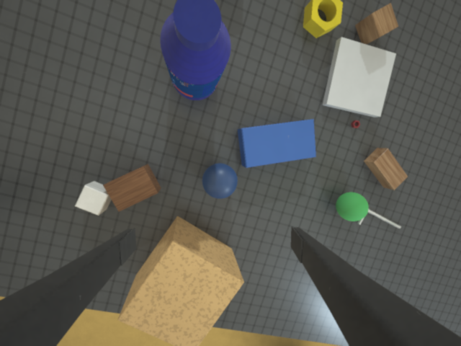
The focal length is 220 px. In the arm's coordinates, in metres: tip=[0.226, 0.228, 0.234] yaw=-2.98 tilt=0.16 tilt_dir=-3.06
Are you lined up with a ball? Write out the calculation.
Ball: pixel (220, 181)
Where the gripper would land: (203, 190)
Error right in the picture: about 0.016 m
Error up in the picture: about 0.020 m
Picture right, in the arm's axes = (cos(yaw), sin(yaw)) = (cos(-2.98), sin(-2.98)) = (-0.987, -0.161)
Picture up, in the arm's axes = (-sin(yaw), cos(yaw)) = (0.161, -0.987)
Move = error right * picture right + error up * picture up = 0.016 * (-0.987, -0.161) + 0.020 * (0.161, -0.987) = (-0.013, -0.022) m
Goal = tip + move = (0.226, 0.228) + (-0.013, -0.022) = (0.213, 0.206) m
Length of the move = sqrt((-0.013)^2 + (-0.022)^2) = 0.026 m
Lined up (within 0.02 m)? 0.026 >= 0.02, so no
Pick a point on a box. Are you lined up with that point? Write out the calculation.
Box: pixel (182, 286)
Where the gripper would land: (203, 190)
Error right in the picture: about -0.027 m
Error up in the picture: about -0.080 m
Picture right, in the arm's axes = (cos(yaw), sin(yaw)) = (cos(-2.98), sin(-2.98)) = (-0.987, -0.161)
Picture up, in the arm's axes = (-sin(yaw), cos(yaw)) = (0.161, -0.987)
Move = error right * picture right + error up * picture up = -0.027 * (-0.987, -0.161) + (-0.080) * (0.161, -0.987) = (0.014, 0.083) m
Goal = tip + move = (0.226, 0.228) + (0.014, 0.083) = (0.240, 0.311) m
Length of the move = sqrt(0.014^2 + 0.083^2) = 0.084 m
Lined up (within 0.02 m)? 0.084 >= 0.02, so no
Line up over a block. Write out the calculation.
Block: pixel (132, 187)
Where the gripper would land: (203, 190)
Error right in the picture: about -0.080 m
Error up in the picture: about 0.014 m
Picture right, in the arm's axes = (cos(yaw), sin(yaw)) = (cos(-2.98), sin(-2.98)) = (-0.987, -0.161)
Picture up, in the arm's axes = (-sin(yaw), cos(yaw)) = (0.161, -0.987)
Move = error right * picture right + error up * picture up = -0.080 * (-0.987, -0.161) + 0.014 * (0.161, -0.987) = (0.081, -0.001) m
Goal = tip + move = (0.226, 0.228) + (0.081, -0.001) = (0.307, 0.227) m
Length of the move = sqrt(0.081^2 + (-0.001)^2) = 0.081 m
Lined up already (within 0.02 m)? 0.081 >= 0.02, so no
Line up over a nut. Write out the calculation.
Nut: pixel (356, 122)
Where the gripper would land: (203, 190)
Error right in the picture: about 0.216 m
Error up in the picture: about 0.087 m
Picture right, in the arm's axes = (cos(yaw), sin(yaw)) = (cos(-2.98), sin(-2.98)) = (-0.987, -0.161)
Picture up, in the arm's axes = (-sin(yaw), cos(yaw)) = (0.161, -0.987)
Move = error right * picture right + error up * picture up = 0.216 * (-0.987, -0.161) + 0.087 * (0.161, -0.987) = (-0.199, -0.121) m
Goal = tip + move = (0.226, 0.228) + (-0.199, -0.121) = (0.027, 0.107) m
Length of the move = sqrt((-0.199)^2 + (-0.121)^2) = 0.233 m
Lined up already (within 0.02 m)? 0.233 >= 0.02, so no
